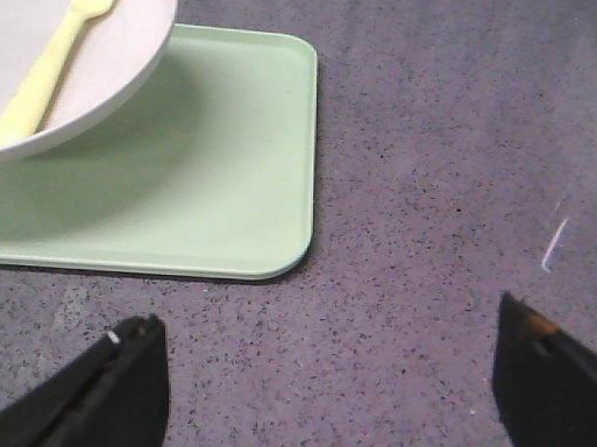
Aligning the TCP with the fork near <19, 122> requires a shift to the left.
For the fingertips to be even with the fork near <19, 122>, the arm must advance 21.6 cm.
